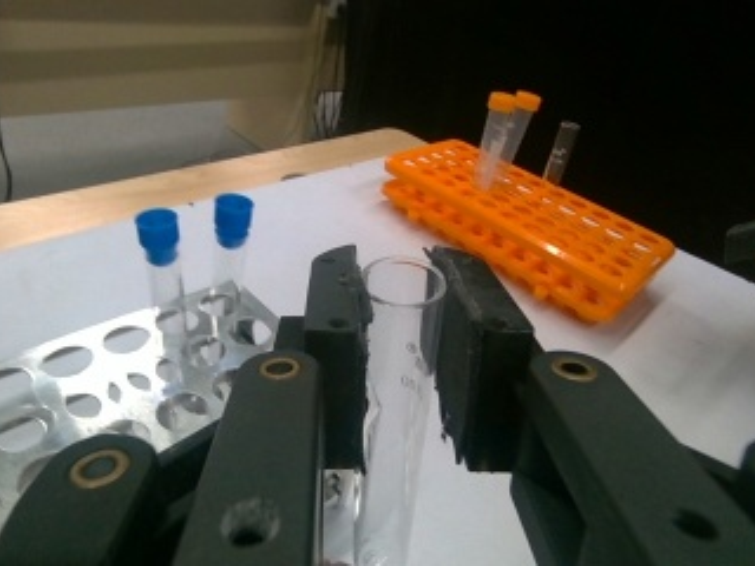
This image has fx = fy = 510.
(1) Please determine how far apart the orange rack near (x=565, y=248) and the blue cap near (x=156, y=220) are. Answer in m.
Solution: About 0.316 metres apart.
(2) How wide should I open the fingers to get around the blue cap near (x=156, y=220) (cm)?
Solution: Maybe 1.4 centimetres.
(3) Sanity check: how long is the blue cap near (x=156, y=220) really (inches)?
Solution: 0.9 inches.
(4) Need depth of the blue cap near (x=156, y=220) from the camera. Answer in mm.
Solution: The blue cap near (x=156, y=220) sits about 199 millimetres away.
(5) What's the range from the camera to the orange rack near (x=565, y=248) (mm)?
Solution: 398 millimetres.
